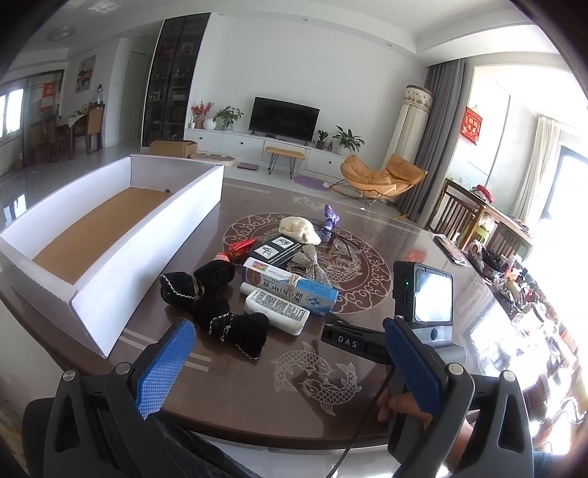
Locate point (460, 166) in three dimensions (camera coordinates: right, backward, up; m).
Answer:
(2.065, -2.005, 1.046)

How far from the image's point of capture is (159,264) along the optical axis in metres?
0.338

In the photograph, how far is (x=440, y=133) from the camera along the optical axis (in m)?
2.040

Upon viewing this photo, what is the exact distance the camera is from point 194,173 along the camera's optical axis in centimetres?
55.0

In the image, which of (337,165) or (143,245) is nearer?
(143,245)

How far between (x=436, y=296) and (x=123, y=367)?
278 mm

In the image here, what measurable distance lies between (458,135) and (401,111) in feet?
2.858

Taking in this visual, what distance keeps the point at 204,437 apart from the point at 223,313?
0.164 m

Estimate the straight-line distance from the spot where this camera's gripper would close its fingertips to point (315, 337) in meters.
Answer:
0.214

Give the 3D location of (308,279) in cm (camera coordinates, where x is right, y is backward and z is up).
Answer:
(3.1, -36.0, -4.1)

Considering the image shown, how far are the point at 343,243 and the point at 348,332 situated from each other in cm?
39.0

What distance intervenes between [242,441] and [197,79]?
3.816m

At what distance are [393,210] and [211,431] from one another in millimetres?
3119

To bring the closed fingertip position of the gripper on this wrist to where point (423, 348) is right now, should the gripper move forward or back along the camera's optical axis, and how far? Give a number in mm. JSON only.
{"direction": "back", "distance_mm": 54}

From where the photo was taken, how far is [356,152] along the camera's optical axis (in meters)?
2.900

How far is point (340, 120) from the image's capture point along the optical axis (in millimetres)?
2693

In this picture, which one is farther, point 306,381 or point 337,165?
point 337,165

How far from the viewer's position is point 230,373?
0.246m

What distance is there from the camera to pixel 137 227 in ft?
0.839

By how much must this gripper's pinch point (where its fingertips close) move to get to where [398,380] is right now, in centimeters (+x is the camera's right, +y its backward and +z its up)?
(10.9, -4.9, -9.0)

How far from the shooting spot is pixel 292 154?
2.641 m

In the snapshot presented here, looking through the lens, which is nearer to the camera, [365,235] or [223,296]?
[223,296]

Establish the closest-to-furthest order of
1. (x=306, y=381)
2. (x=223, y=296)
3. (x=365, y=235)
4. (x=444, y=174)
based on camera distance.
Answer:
(x=306, y=381), (x=223, y=296), (x=365, y=235), (x=444, y=174)

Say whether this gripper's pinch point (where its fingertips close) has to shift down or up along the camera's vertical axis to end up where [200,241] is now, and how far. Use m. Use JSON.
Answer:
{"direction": "up", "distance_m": 0.061}

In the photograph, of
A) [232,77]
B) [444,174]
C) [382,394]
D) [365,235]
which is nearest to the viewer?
[382,394]

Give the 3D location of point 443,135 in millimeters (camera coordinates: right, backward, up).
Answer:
(1872, -2007, 1429)

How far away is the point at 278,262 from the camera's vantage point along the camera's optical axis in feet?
1.241
